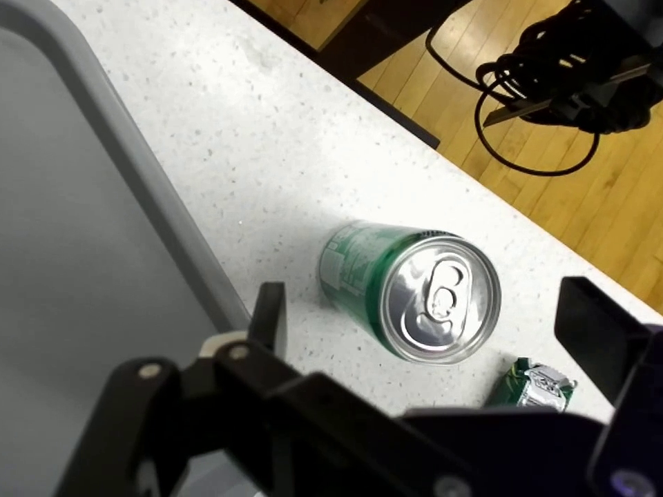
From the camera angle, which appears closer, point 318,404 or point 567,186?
point 318,404

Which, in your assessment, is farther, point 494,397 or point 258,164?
point 494,397

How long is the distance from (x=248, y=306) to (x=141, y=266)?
62mm

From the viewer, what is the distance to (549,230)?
1335 millimetres

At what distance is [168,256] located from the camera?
27.2cm

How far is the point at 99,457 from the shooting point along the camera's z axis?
0.267ft

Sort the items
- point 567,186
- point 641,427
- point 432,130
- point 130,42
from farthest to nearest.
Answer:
point 567,186, point 432,130, point 130,42, point 641,427

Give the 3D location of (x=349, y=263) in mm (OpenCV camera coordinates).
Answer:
(9, 7, 236)

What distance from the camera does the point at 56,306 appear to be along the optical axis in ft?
0.855

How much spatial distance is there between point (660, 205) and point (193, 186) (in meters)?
1.522

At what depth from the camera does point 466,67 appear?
48.33 inches

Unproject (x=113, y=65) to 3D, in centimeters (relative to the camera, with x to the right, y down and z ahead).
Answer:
(-11.1, -9.3, 25.6)

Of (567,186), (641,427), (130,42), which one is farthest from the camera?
(567,186)

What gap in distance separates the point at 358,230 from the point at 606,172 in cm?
133.0

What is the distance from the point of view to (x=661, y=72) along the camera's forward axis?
12.14 inches

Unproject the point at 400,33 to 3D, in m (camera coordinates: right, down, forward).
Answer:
(0.094, -0.291, 0.680)

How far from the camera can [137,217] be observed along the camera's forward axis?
0.266 metres

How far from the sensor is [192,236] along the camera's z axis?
0.258 metres

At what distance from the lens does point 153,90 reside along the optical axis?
0.860 feet

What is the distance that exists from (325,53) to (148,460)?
2.906 ft

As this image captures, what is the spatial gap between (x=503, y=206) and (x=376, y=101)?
878 mm

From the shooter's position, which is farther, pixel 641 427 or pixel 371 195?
pixel 371 195

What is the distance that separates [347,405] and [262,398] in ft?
0.058
